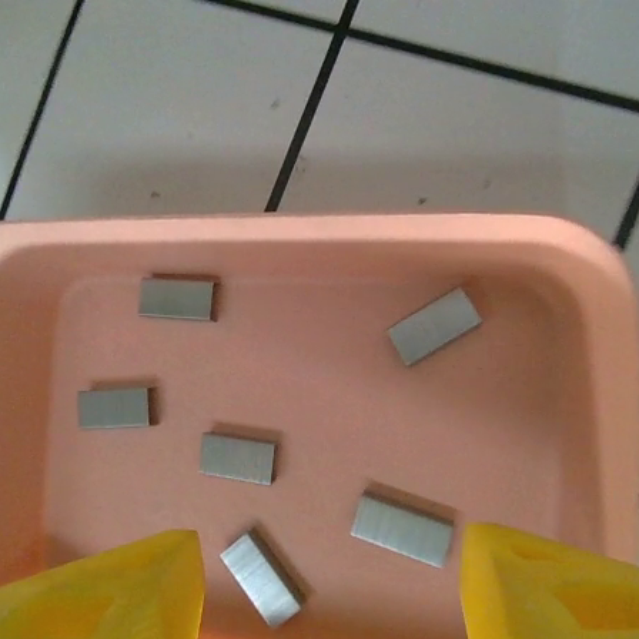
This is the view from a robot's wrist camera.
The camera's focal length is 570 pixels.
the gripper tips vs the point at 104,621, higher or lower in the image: higher
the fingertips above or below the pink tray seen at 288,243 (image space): below
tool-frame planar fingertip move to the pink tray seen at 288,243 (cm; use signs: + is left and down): [+0.9, -3.2]
